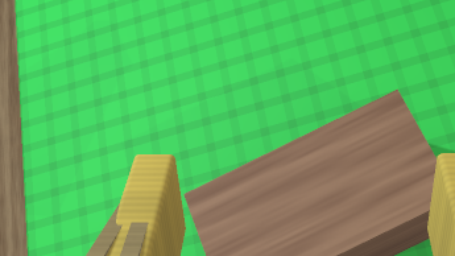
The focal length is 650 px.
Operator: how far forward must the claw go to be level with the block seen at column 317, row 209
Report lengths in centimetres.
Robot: 7.9 centimetres
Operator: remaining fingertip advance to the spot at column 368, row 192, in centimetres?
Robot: 8.2 centimetres
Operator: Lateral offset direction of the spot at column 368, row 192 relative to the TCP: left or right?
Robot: right
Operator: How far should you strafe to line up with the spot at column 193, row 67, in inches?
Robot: left: 2.2 inches
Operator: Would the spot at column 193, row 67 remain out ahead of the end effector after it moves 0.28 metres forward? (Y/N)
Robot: N
